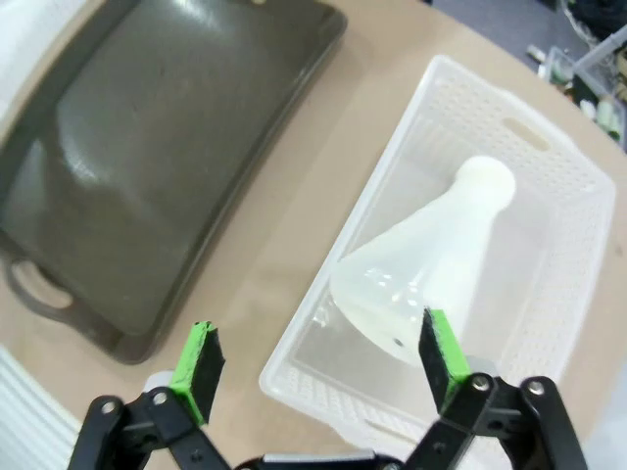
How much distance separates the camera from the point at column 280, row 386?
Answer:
Looks like 226 millimeters.
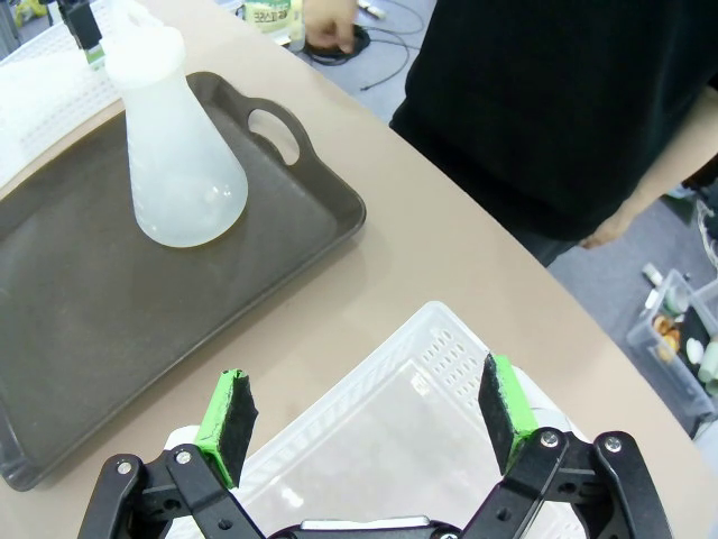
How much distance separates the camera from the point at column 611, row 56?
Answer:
Looks like 279 millimeters.
